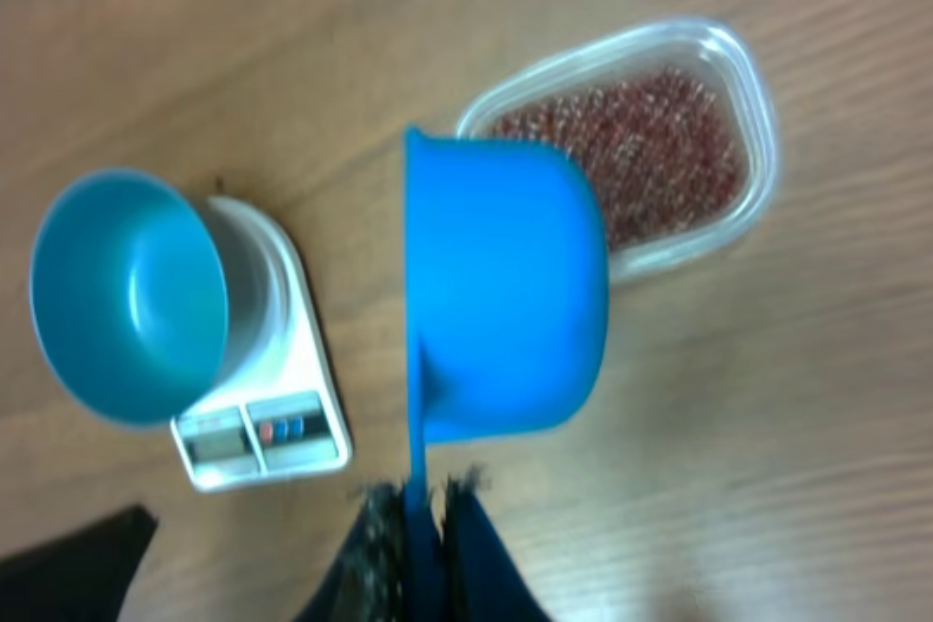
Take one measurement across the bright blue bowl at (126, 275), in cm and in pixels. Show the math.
Actual span ≈ 16.7 cm
Opposite edges: (107, 169), (150, 423)
Apparent span = sqrt((150 - 107)^2 + (423 - 169)^2) = 258 px
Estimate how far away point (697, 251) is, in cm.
28.6
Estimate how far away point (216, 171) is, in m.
0.449
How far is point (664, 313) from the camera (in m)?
0.354
